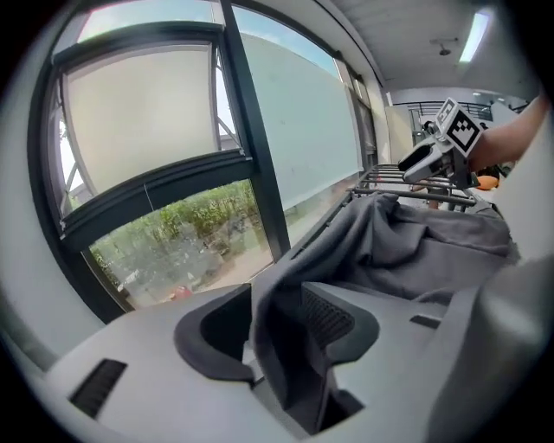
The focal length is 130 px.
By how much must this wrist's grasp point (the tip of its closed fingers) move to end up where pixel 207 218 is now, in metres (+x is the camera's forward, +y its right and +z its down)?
(0.475, -0.344, -0.070)

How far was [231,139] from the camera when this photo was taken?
53.4 centimetres

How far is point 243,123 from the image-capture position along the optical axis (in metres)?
0.486

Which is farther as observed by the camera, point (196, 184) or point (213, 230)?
point (213, 230)

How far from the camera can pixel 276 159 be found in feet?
2.422

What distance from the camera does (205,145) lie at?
20.24 inches

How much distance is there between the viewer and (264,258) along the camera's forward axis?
2.668 ft

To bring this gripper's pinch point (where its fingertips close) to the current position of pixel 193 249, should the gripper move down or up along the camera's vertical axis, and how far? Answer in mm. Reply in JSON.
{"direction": "down", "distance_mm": 83}

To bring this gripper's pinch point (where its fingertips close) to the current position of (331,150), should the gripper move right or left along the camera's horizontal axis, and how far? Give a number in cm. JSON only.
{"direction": "right", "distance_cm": 49.1}

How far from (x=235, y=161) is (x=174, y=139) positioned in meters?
0.302

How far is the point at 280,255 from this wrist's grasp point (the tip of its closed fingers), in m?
0.659

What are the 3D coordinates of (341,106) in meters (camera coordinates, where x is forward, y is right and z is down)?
(1.111, 0.729, -1.313)

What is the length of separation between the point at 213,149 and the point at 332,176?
1046mm

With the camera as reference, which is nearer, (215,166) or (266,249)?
(215,166)

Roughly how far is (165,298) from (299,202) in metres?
0.985

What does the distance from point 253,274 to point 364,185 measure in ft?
2.535

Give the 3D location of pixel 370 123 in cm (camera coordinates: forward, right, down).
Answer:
(171.3, 165.7, -177.1)

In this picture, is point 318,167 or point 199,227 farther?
point 318,167

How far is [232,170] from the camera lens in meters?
0.498

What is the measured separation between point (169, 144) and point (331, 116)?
135.9cm

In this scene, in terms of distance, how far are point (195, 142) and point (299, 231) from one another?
87.1cm

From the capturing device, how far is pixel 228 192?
0.613 metres

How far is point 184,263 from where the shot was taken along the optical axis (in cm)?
55.7

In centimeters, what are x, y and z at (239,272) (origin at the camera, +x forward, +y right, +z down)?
(73.8, -22.7, 30.6)

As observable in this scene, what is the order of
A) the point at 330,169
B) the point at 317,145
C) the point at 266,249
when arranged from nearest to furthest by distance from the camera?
the point at 266,249
the point at 317,145
the point at 330,169

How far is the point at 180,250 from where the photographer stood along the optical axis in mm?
536

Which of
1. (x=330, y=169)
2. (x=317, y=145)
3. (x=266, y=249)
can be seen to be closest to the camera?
(x=266, y=249)
